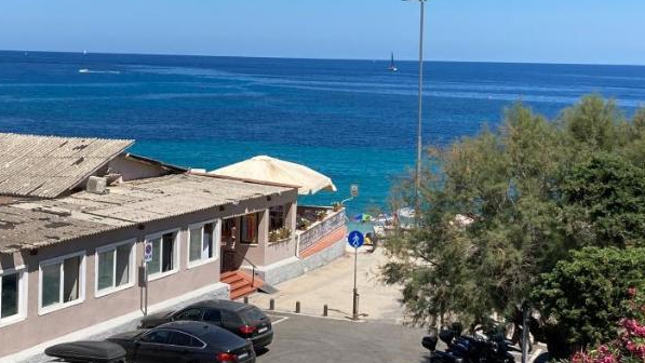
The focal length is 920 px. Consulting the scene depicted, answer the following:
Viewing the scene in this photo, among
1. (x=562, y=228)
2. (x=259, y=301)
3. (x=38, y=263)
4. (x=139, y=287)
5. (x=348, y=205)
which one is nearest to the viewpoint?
(x=562, y=228)

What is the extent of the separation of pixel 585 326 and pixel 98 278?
542 inches

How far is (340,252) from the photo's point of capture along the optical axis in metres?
42.0

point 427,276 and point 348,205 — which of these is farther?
point 348,205

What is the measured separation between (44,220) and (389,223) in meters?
9.58

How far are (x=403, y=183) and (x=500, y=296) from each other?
3515 millimetres

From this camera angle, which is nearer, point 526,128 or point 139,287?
point 526,128

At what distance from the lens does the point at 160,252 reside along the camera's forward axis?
2812 centimetres

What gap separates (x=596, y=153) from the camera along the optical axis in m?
20.3

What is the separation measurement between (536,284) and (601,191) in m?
2.45

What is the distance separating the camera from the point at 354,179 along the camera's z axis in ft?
256

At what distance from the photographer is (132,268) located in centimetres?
2670

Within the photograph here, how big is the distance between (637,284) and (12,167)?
22821 millimetres

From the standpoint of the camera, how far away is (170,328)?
23373mm

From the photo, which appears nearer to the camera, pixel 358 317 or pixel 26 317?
pixel 26 317

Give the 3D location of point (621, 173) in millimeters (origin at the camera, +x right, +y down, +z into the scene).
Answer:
(6349, -173, 19638)

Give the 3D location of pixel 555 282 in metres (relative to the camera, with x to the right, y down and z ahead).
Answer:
(4.50, 1.95, 17.85)

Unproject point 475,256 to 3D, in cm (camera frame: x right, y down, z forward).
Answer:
(333, 163, 2003)

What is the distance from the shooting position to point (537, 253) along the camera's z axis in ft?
64.2

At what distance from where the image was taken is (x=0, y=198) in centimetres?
2931

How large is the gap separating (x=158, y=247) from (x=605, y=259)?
48.6 feet

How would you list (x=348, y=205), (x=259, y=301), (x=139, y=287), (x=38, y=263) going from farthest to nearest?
(x=348, y=205) > (x=259, y=301) > (x=139, y=287) > (x=38, y=263)

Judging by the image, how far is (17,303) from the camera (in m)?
22.3
